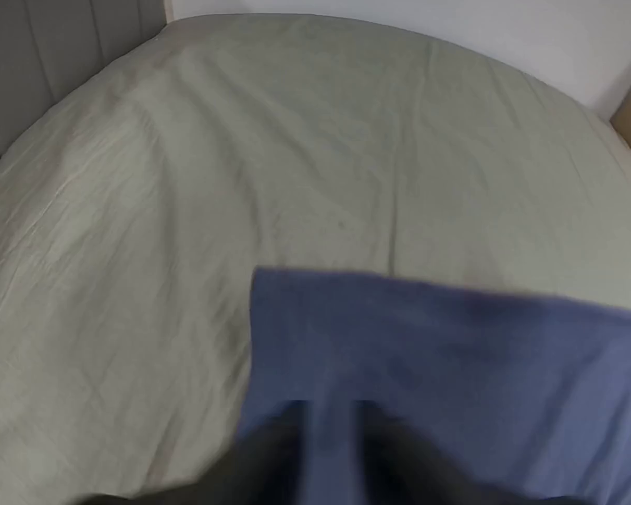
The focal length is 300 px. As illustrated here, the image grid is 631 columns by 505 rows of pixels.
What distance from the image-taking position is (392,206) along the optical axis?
224mm

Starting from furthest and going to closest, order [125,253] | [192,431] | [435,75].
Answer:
[435,75] → [125,253] → [192,431]

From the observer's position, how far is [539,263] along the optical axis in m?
0.209

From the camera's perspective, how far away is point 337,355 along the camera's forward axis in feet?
0.503

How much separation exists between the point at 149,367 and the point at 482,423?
195mm

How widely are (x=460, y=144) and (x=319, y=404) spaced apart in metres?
0.301

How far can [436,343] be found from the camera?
6.30 inches

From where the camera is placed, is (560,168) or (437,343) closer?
(437,343)

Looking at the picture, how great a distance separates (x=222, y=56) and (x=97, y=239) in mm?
368

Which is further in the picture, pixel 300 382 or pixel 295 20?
pixel 295 20

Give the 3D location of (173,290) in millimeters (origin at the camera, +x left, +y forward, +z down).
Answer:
(89, 170, 22)

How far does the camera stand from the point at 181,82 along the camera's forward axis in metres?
0.333

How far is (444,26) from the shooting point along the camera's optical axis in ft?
2.017

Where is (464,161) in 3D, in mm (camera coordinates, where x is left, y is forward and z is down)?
(-152, 273, -97)

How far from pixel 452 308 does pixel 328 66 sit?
377 mm

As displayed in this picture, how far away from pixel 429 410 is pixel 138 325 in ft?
0.576

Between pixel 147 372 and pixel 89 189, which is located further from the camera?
pixel 89 189

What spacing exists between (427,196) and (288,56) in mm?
336

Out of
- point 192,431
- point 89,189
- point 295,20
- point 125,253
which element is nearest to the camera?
point 192,431

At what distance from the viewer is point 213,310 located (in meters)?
0.166

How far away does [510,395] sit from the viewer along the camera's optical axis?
0.466ft

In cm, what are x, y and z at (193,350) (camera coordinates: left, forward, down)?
(6.9, 15.1, 5.4)

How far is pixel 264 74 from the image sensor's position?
350mm
